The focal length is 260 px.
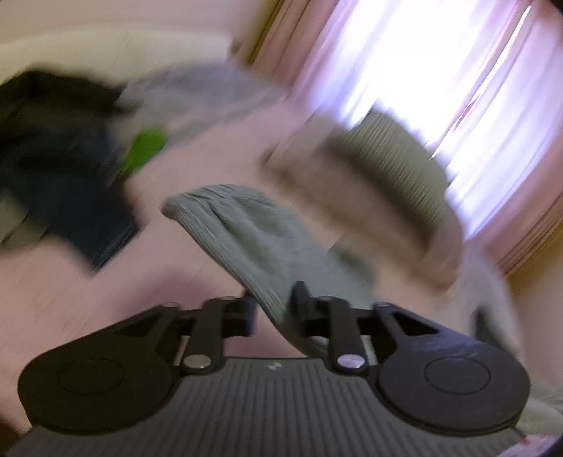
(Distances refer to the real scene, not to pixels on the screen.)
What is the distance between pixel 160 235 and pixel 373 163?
577mm

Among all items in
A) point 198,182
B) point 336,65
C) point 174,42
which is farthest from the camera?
point 336,65

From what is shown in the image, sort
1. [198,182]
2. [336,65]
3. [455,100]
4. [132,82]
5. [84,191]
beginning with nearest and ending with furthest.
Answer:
1. [84,191]
2. [198,182]
3. [132,82]
4. [455,100]
5. [336,65]

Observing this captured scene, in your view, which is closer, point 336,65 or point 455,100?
point 455,100

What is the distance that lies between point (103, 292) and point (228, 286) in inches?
8.94

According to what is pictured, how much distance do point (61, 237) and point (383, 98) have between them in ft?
5.97

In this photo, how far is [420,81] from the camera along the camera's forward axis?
52.78 inches

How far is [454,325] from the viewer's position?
67.6cm

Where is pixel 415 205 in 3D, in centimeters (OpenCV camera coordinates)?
(40.0, -5.2, 68.6)

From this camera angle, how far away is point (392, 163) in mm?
688

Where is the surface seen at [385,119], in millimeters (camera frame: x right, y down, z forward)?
(364, -348, 783)

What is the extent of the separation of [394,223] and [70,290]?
2.599ft

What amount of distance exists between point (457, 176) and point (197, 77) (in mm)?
1713

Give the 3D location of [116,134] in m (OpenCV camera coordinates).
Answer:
(-0.360, -0.201, 0.492)

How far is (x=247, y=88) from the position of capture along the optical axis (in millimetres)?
1242

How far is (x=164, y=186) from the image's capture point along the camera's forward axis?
0.57m

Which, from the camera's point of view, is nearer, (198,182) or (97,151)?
(97,151)

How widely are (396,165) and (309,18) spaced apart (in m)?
1.48

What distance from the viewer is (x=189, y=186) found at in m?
0.61

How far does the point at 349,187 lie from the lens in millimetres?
728

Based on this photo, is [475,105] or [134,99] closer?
[134,99]

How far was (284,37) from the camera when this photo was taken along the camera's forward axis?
5.218 ft

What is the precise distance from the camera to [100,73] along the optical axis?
24.50 inches
